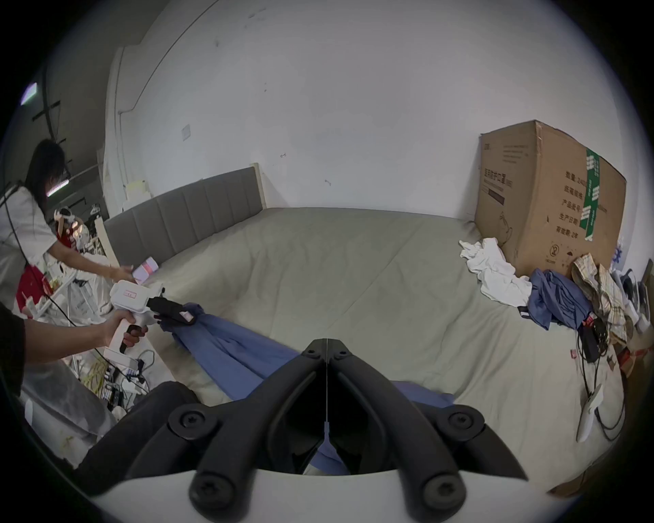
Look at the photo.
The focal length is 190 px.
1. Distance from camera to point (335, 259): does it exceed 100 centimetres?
no
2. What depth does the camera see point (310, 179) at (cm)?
125 centimetres
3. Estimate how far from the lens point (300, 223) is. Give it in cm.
102 centimetres
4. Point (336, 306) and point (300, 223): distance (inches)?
26 inches
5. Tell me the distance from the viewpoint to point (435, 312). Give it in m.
0.40 metres
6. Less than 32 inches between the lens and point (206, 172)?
no
